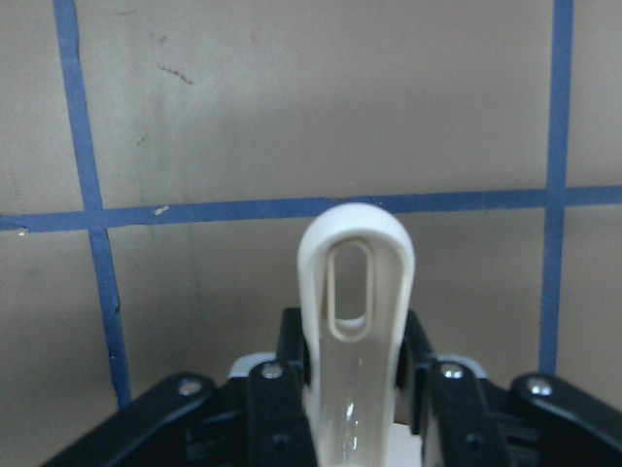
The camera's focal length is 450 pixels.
greater camera distance (the spot at pixel column 293, row 349, the spot at pixel column 596, row 218): the spot at pixel column 596, row 218
measured depth of the spot at pixel column 105, row 199: 228 millimetres
range the spot at pixel column 553, row 18 to the spot at pixel column 105, row 199: 235 millimetres
3D distance between the spot at pixel column 293, row 349 and the spot at pixel column 606, row 106: 198 millimetres
the spot at pixel column 77, row 49 z distance from camera: 216 millimetres
estimated 3D distance, the spot at pixel column 77, row 49 to the spot at pixel column 394, row 130: 158 millimetres
camera depth of the spot at pixel column 606, row 106: 217 millimetres
